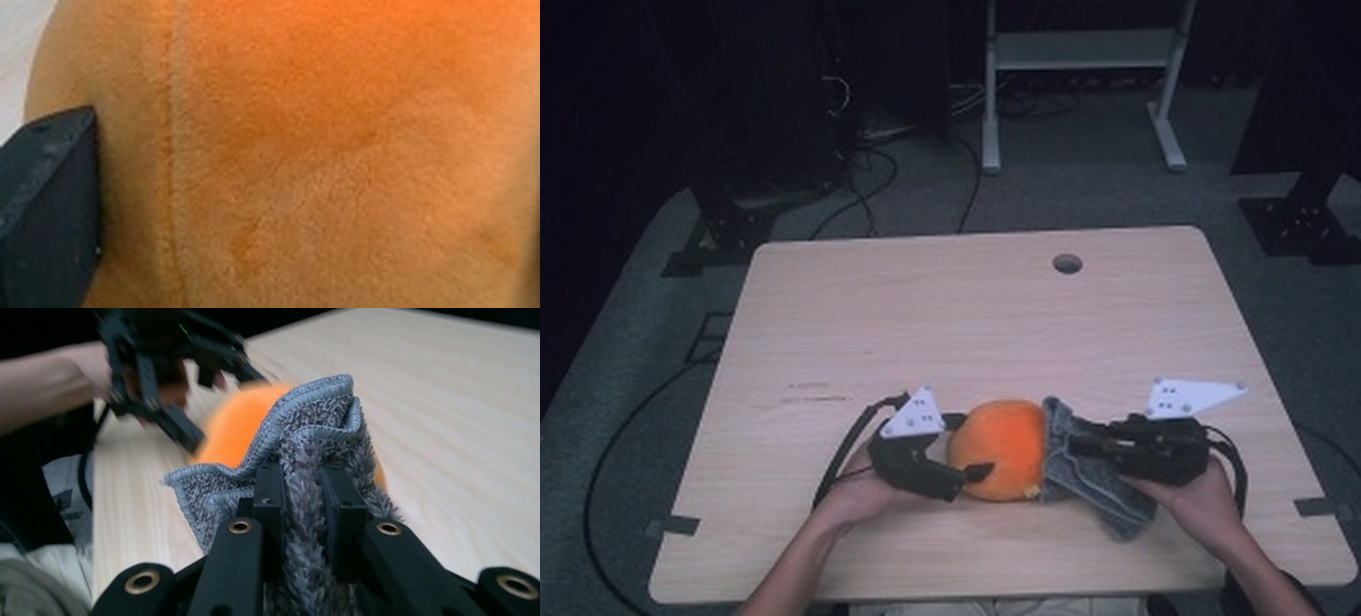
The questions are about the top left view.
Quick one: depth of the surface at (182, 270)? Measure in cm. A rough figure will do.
8 cm
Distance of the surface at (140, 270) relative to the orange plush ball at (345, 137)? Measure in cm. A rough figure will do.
3 cm
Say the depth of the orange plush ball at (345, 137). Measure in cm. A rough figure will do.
8 cm
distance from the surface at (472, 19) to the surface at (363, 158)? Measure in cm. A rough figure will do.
2 cm
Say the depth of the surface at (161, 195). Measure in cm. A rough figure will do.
8 cm
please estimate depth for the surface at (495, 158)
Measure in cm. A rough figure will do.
8 cm
